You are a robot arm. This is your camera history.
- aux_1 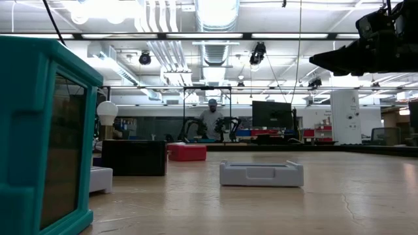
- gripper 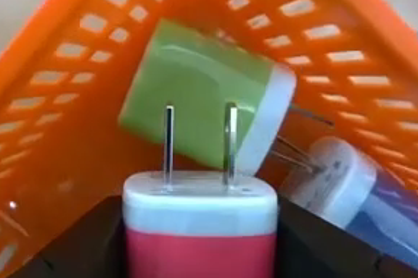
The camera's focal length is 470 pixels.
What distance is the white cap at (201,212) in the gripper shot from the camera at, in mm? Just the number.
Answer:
80
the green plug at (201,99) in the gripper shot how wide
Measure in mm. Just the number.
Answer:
35
